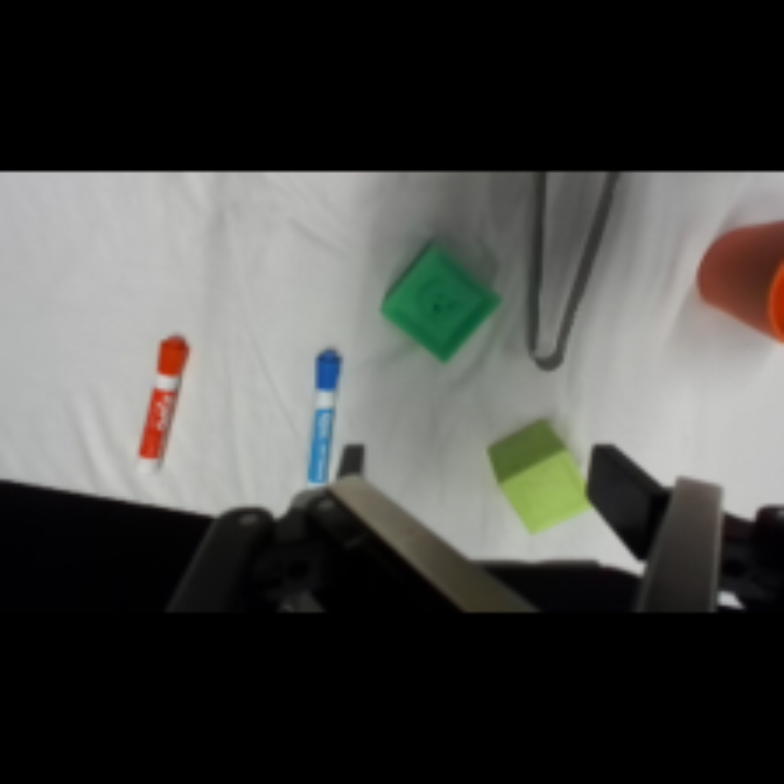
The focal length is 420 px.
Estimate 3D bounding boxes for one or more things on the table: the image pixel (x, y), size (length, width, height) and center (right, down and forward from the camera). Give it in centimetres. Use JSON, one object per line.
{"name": "green block", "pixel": [540, 481], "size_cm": [6.2, 5.5, 5.0], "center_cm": [11.6, 6.5, 33.8]}

